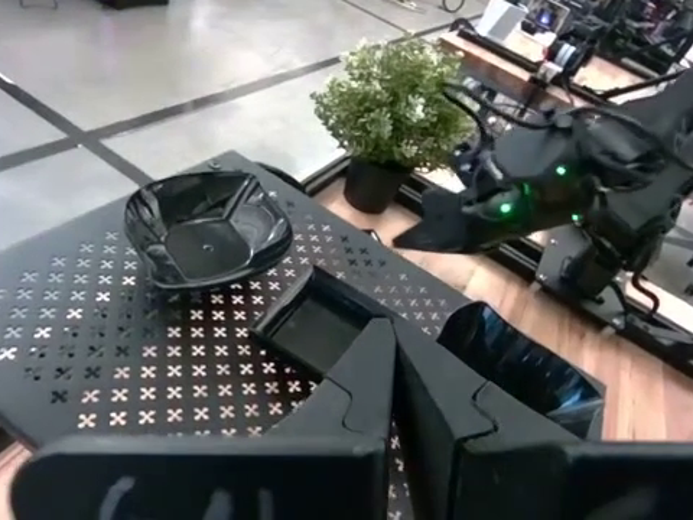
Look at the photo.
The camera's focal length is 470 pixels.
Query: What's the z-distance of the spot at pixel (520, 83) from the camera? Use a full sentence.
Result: In camera coordinates, the spot at pixel (520, 83) has a depth of 4.7 ft.
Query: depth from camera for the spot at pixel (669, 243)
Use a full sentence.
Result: The spot at pixel (669, 243) has a depth from the camera of 9.1 ft.
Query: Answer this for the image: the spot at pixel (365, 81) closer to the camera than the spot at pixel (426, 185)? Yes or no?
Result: Yes.
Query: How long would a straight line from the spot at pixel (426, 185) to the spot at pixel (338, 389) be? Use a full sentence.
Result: The spot at pixel (338, 389) lies at a distance from the spot at pixel (426, 185) of about 2.0 ft.
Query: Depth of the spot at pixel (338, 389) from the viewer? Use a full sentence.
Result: The estimated depth of the spot at pixel (338, 389) from the camera is 0.2 ft.
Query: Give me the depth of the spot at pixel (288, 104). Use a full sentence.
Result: The depth at the spot at pixel (288, 104) is 8.6 ft.
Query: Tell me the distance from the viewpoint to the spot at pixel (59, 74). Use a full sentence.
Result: From the lens, the spot at pixel (59, 74) is about 7.2 ft away.
